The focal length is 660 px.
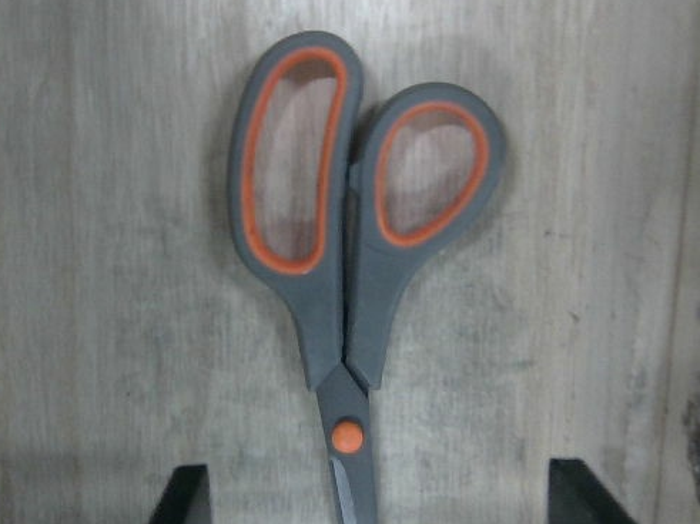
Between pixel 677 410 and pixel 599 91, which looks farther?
pixel 677 410

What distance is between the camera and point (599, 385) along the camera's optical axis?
0.23 m

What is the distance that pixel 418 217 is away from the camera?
0.707ft

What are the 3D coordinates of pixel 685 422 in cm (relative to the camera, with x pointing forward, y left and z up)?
(22.8, -11.3, -5.4)

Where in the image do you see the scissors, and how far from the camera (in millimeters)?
[345, 229], 206 millimeters

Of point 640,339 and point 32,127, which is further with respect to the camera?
point 640,339

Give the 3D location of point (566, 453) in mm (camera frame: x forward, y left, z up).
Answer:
(233, -75, -66)

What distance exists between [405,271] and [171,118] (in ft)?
0.28

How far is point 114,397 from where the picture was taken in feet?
0.72

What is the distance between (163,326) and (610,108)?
0.16m

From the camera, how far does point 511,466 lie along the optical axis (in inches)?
9.25

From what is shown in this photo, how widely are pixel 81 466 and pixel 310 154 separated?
0.13m

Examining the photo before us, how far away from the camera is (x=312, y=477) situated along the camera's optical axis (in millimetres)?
231

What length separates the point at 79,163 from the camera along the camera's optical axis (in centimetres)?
20.3

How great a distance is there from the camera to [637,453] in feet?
0.76

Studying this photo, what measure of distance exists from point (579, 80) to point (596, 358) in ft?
0.30

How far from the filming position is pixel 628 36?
0.648 ft

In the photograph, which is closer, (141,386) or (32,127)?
(32,127)
